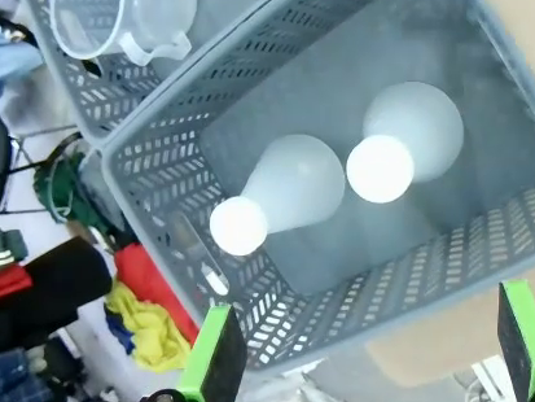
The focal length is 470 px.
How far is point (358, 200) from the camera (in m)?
0.426
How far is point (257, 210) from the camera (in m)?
0.309
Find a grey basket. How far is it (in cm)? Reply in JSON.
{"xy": [389, 12], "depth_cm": 37.6}
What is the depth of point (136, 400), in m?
2.041
